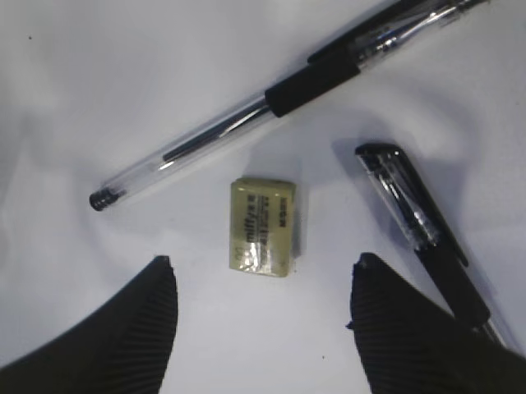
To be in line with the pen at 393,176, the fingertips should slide 4.2 cm to the right.
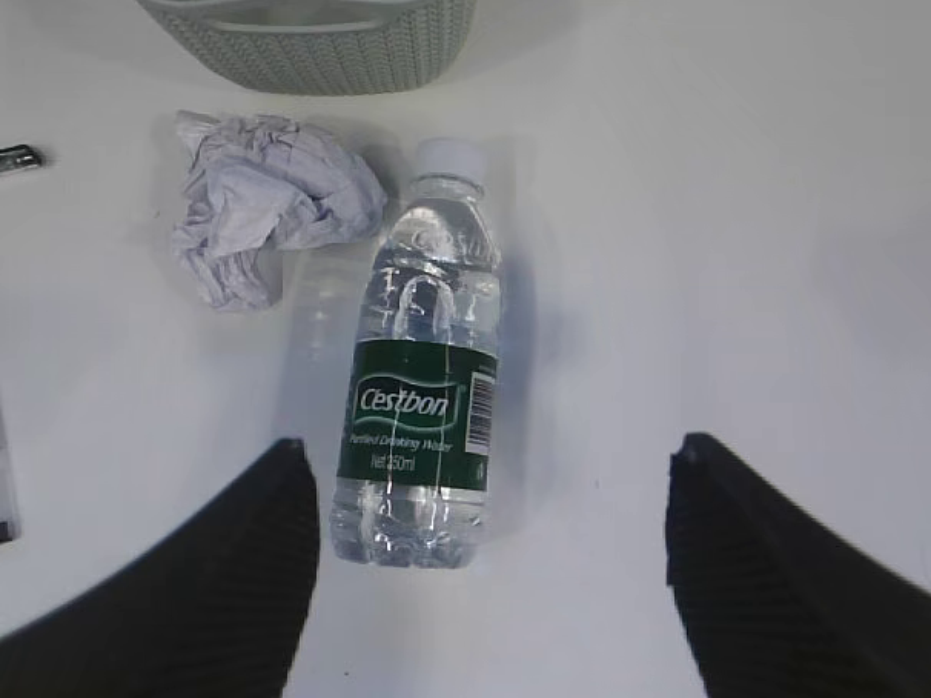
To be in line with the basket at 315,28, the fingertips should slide 6.4 cm to the left.
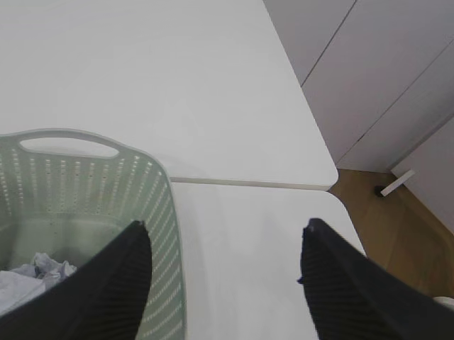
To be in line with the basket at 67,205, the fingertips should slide 13.6 cm to the left.
